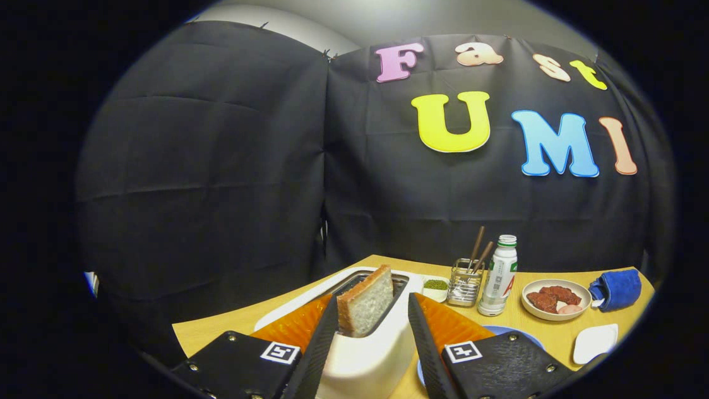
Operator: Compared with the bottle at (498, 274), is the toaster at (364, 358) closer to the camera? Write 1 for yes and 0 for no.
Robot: 1
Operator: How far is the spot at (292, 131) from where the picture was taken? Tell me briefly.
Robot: The camera is 825mm from the spot at (292, 131).
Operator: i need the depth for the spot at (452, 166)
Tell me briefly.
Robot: Around 681mm.
